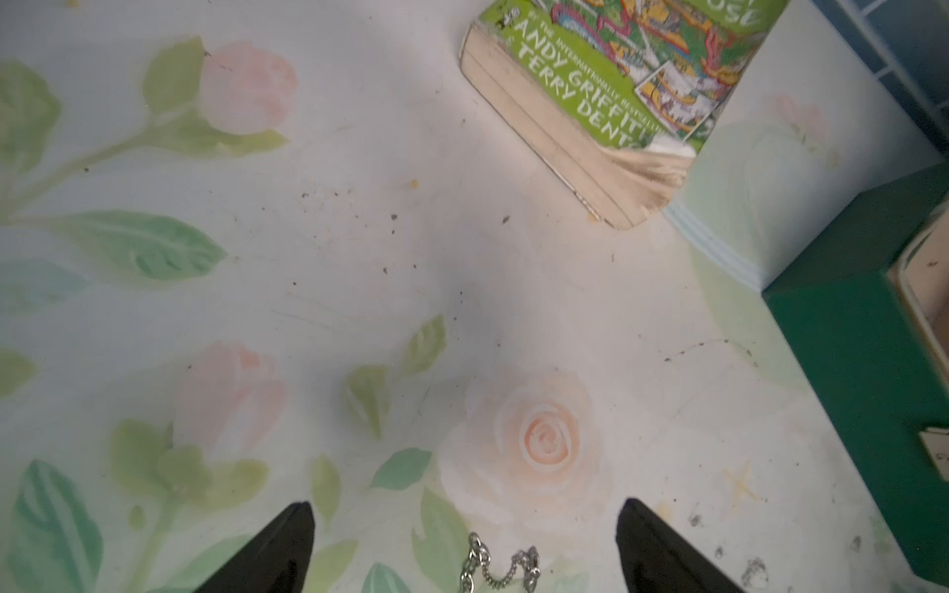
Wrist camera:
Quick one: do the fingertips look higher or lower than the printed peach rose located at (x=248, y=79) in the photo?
lower
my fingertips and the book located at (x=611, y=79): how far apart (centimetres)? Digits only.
19.9
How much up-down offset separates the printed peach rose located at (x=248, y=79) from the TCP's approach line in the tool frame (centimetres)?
11.1 up
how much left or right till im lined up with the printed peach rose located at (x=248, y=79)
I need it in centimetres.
9.9 left
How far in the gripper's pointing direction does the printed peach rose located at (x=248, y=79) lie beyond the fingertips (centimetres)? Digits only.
12.0
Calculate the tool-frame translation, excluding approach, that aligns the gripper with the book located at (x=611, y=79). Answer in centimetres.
7.7 right and 11.4 up
